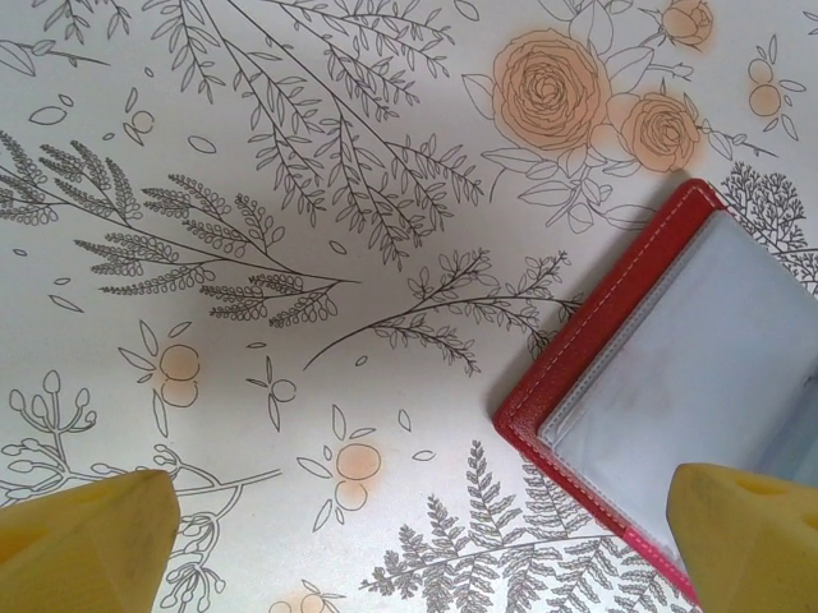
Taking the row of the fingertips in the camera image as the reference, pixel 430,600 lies below it.
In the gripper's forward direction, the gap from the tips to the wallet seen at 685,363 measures 6 cm.
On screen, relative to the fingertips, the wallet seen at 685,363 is higher.
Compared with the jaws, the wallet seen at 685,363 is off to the right.
